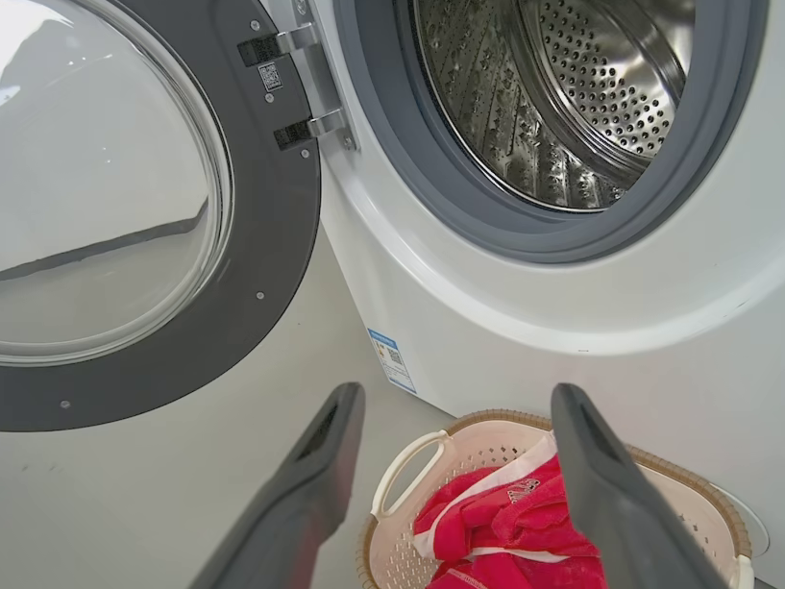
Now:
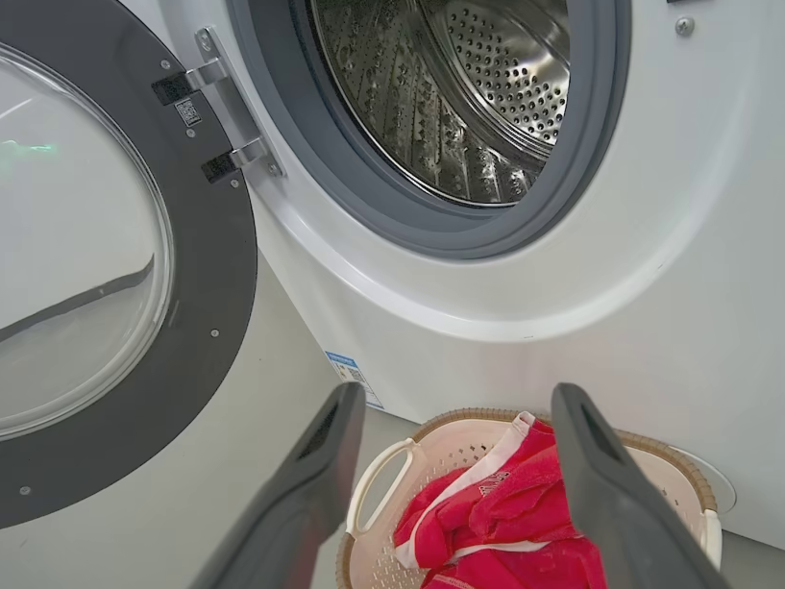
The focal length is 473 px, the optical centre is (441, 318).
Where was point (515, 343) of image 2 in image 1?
[566, 354]
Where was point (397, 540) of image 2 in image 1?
[417, 528]
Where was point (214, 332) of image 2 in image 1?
[260, 295]
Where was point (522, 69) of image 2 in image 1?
[610, 69]
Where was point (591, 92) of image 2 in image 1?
[703, 115]
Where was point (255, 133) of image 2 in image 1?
[336, 103]
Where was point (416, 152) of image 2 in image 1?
[488, 141]
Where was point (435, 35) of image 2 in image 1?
[525, 22]
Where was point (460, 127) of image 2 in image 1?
[536, 120]
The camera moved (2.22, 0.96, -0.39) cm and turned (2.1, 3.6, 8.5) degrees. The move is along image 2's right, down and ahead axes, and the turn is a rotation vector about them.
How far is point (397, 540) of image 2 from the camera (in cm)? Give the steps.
Same point in image 1: (417, 528)
Lens distortion: small
Corrected for the turn = (417, 528) rotated by (-2.1, -3.6, -8.5) degrees = (420, 553)
Parallax in x = 420 - 397 = 23 px
Pixels from centre = 420 - 441 = -21 px
Depth = (focal length * move right - pixels from centre * move ahead) / parallax = (473 * 2.22 - (-21) * (-0.39)) / 23 = (1050.06 - 8.19) / 23 = 1041.87 / 23 = 45.3 cm
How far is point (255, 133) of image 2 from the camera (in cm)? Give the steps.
Same point in image 1: (336, 103)
Lens distortion: small
Corrected for the turn = (336, 103) rotated by (-2.1, -3.6, -8.5) degrees = (277, 140)
Parallax in x = 277 - 255 = 22 px
Pixels from centre = 277 - 441 = -164 px
Depth = (focal length * move right - pixels from centre * move ahead) / parallax = (473 * 2.22 - (-164) * (-0.39)) / 22 = (1050.06 - 63.96) / 22 = 986.1 / 22 = 44.8 cm
